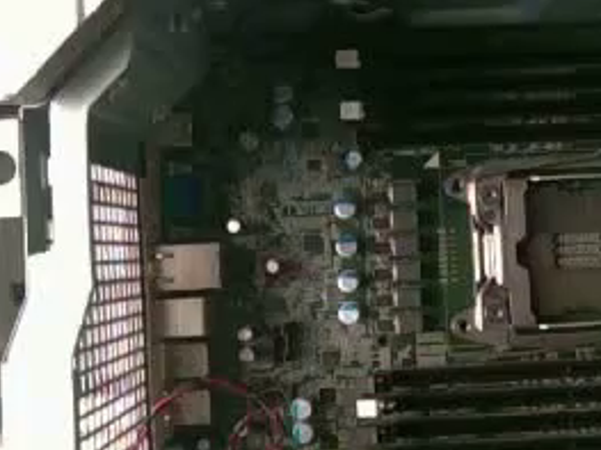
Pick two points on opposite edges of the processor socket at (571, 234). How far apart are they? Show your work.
True size ≈ 7.0 cm
Edge pixels: (566, 158), (578, 334)
Size in pixels = √((578 - 566)² + (334 - 158)²) = 176 px
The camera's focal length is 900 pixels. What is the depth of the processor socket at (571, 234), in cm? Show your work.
Depth = focal length · true size / size in pixels = 900 · 7.0 / 176 = 35.8 cm
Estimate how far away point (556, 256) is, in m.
0.361
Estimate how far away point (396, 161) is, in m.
0.363
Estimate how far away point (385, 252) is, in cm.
36.1
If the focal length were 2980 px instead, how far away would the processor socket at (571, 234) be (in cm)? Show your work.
Depth = focal length · true size / size in pixels = 2980 · 7.0 / 176 = 118.5 cm
